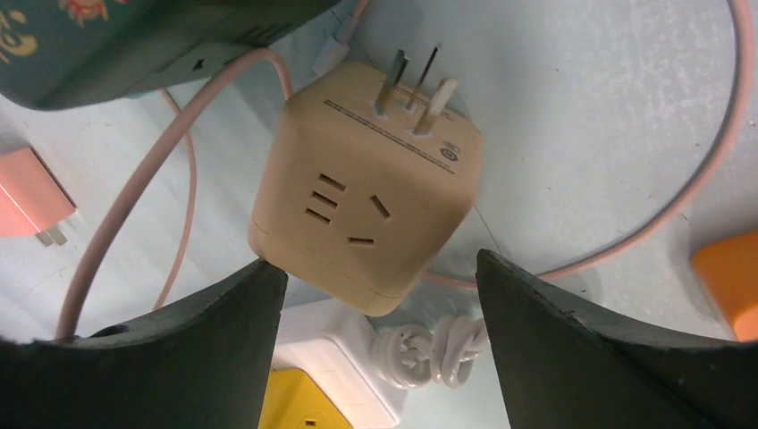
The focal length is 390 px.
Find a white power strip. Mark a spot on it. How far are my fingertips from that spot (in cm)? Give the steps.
Where the fingertips would meet: pixel (380, 260), depth ≈ 14.9 cm
White power strip: pixel (324, 337), depth ≈ 18.5 cm
Forward = object depth - fingertip depth = 18.5 - 14.9 = 3.6 cm
Right of the fingertips ≈ -2.7 cm
Down from the fingertips ≈ 4.1 cm
Total distance = √(forward² + right² + down²) = √(3.6² + (-2.7)² + 4.1²) = 6.1 cm
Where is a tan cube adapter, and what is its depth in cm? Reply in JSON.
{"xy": [366, 192], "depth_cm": 10.0}
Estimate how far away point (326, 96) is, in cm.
10.5
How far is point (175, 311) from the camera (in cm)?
8.8
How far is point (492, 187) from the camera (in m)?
0.15
